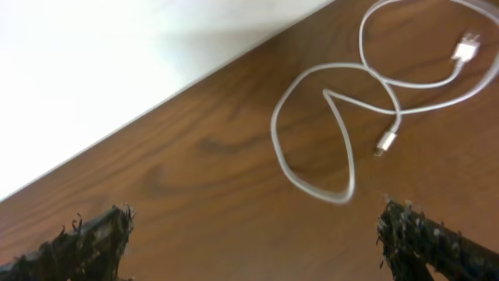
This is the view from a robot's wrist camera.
Distance from the claw tips to the white plug located at x=466, y=48 is estimated at 284 mm.
